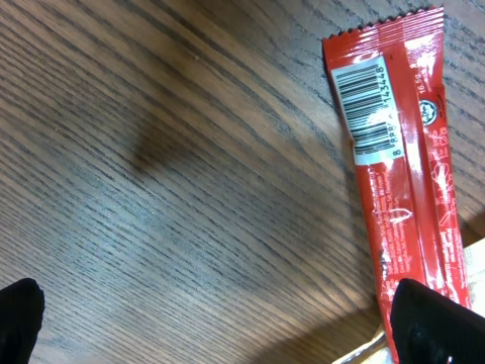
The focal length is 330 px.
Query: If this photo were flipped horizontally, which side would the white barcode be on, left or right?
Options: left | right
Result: left
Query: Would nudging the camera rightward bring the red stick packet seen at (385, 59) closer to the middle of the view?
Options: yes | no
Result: yes
